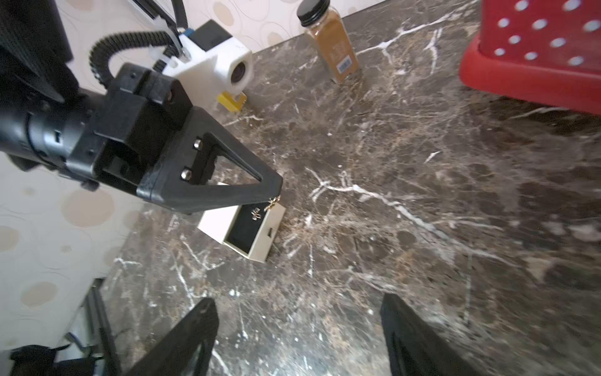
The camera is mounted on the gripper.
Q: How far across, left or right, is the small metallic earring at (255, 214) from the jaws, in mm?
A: 66 millimetres left
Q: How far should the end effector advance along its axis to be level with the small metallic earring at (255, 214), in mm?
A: 191 millimetres
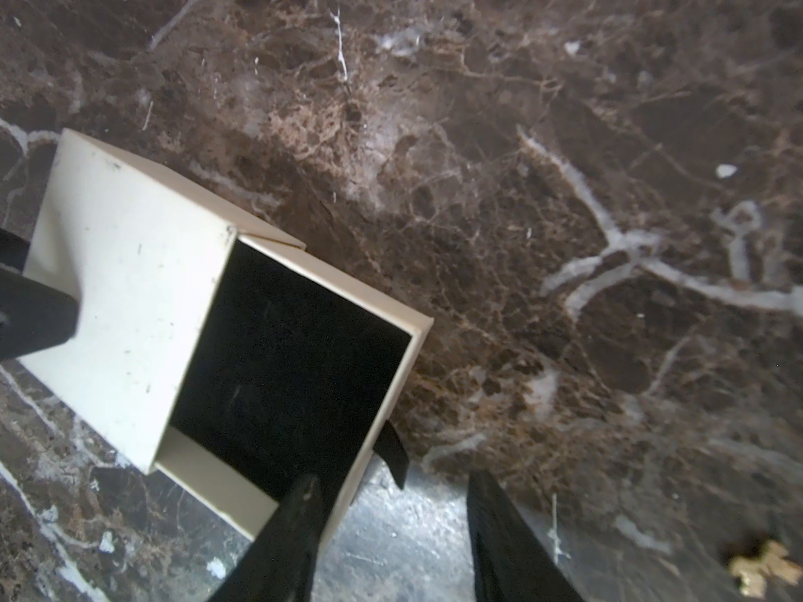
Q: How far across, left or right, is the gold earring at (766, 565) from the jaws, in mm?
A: 101 millimetres right
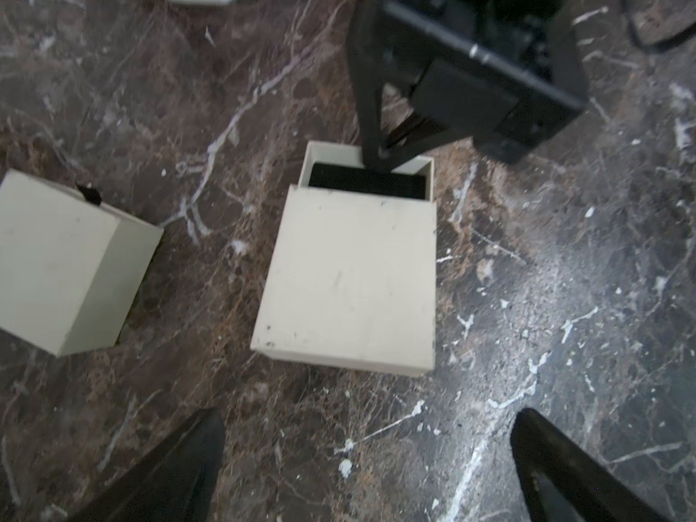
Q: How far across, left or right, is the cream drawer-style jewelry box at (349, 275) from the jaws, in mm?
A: 7 millimetres left
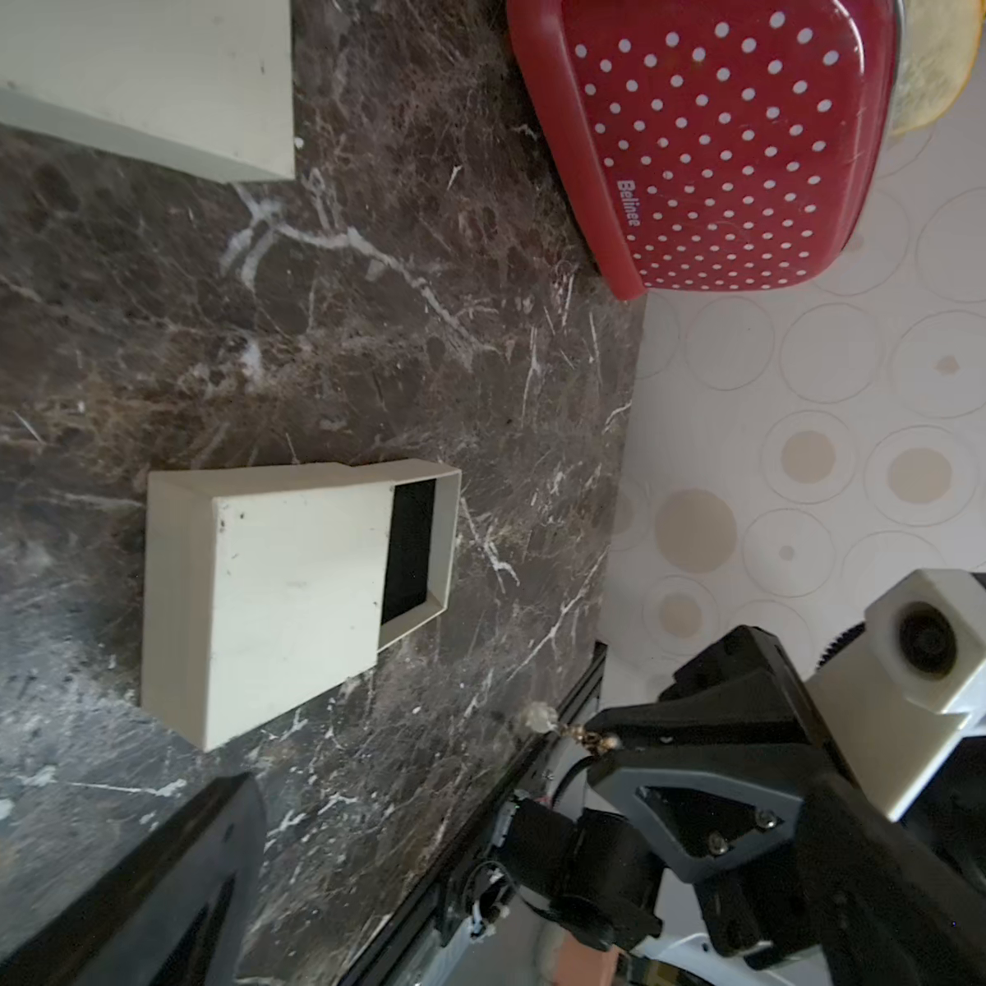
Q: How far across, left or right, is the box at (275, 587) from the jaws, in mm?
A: 84 millimetres left
